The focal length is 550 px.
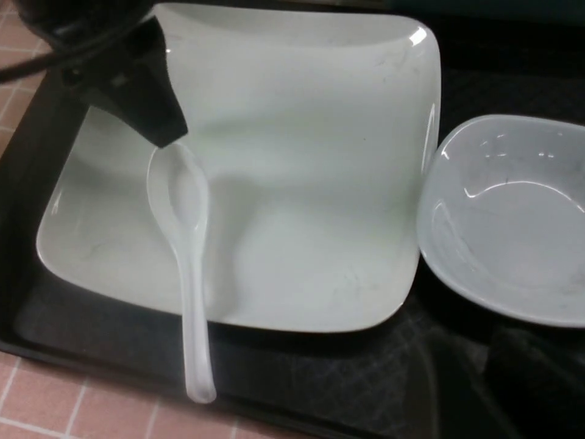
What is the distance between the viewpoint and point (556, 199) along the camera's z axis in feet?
1.198

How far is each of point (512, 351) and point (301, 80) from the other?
1.165 ft

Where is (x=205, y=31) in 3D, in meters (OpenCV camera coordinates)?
(-0.072, -0.155, 0.458)

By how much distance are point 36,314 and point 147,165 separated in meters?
0.127

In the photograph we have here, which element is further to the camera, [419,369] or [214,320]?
[214,320]

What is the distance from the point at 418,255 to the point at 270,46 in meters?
0.211

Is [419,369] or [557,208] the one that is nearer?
[419,369]

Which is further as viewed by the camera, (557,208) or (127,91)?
(557,208)

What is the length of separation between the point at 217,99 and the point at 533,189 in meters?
0.234

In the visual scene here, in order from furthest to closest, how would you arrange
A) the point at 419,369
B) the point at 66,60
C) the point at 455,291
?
1. the point at 455,291
2. the point at 66,60
3. the point at 419,369

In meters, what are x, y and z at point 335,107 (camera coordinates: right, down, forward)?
(0.032, -0.083, 0.415)

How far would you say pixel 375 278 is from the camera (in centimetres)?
34.7

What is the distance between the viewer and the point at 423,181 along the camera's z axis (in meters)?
0.348

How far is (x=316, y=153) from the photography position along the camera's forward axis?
1.303 ft

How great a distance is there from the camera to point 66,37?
22.9cm

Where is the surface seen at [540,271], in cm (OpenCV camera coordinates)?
(15.0, 3.1, 34.4)

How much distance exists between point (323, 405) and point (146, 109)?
0.190m

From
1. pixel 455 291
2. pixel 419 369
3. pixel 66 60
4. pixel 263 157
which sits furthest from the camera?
pixel 263 157

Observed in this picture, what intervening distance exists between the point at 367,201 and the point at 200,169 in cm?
12.0

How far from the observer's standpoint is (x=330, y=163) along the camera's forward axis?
392 mm

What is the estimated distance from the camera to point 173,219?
374 mm

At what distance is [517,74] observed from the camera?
1.422 feet

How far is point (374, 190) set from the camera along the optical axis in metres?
0.378
